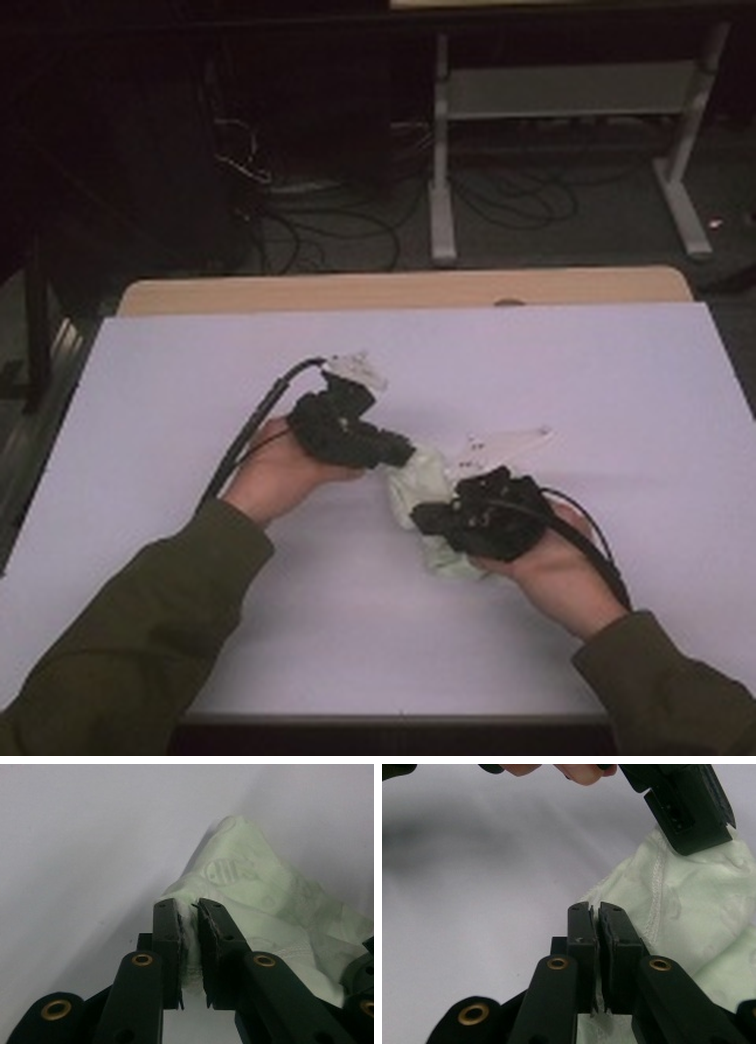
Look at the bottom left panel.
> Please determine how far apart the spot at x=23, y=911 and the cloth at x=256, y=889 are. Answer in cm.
14.2 centimetres
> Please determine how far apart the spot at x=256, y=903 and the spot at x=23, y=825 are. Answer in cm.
16.4 centimetres
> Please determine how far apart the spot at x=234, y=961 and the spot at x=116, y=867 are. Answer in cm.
12.0 centimetres
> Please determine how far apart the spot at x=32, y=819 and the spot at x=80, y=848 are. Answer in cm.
4.3 centimetres
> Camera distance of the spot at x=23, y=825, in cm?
16.5 centimetres
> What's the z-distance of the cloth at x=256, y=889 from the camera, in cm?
16.7 centimetres
